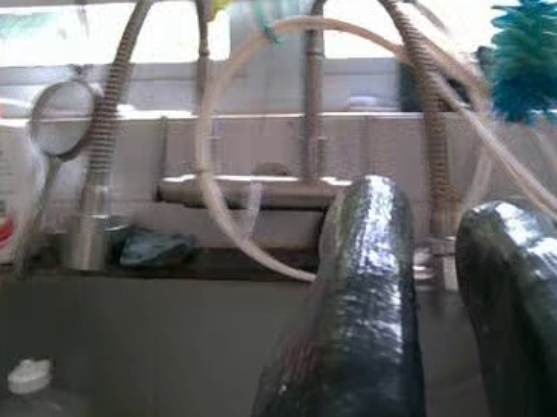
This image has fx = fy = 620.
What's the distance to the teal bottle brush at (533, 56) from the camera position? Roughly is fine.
0.36 m
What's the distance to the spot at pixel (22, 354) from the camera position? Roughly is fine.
0.59 m
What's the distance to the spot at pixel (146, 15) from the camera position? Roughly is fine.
0.41 m
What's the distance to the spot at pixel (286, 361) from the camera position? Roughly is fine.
0.06 m
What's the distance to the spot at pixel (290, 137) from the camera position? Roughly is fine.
0.56 m
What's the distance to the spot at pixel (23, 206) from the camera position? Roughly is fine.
0.58 m
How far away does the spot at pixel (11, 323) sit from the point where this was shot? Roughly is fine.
0.59 m
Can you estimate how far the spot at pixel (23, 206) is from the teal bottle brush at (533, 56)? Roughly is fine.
0.46 m
